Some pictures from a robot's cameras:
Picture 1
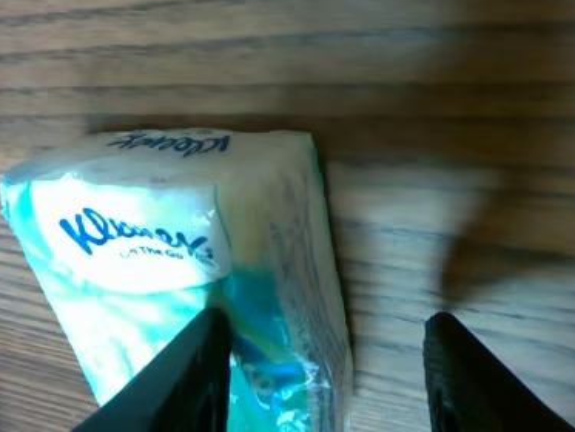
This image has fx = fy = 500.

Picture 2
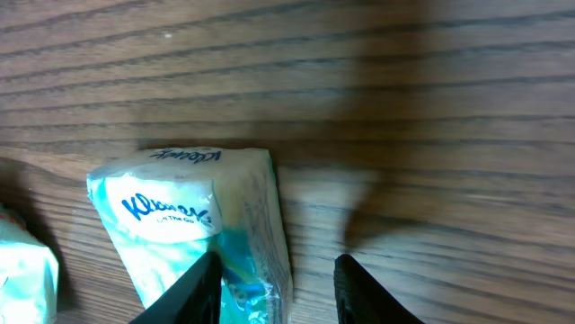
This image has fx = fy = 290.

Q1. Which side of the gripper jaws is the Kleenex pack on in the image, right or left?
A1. left

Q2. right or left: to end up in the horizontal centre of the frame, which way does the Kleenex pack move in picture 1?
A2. right

